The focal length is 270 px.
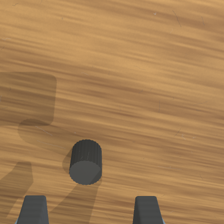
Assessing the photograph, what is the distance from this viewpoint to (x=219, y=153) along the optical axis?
197 millimetres

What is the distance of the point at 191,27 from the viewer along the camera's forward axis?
150 millimetres

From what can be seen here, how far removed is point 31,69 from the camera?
158 millimetres

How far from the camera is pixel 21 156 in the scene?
192mm

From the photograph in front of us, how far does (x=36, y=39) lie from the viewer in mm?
149

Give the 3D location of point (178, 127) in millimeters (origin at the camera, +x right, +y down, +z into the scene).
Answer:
(45, 11, 184)

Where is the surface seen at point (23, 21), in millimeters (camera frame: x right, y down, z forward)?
(-49, -50, 144)

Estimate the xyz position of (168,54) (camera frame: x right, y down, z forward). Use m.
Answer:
(0.033, -0.034, 0.157)

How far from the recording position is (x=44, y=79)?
162 mm

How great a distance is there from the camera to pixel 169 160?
198 mm

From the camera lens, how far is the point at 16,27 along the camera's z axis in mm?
146

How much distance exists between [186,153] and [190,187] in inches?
1.37

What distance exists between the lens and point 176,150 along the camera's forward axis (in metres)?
0.19
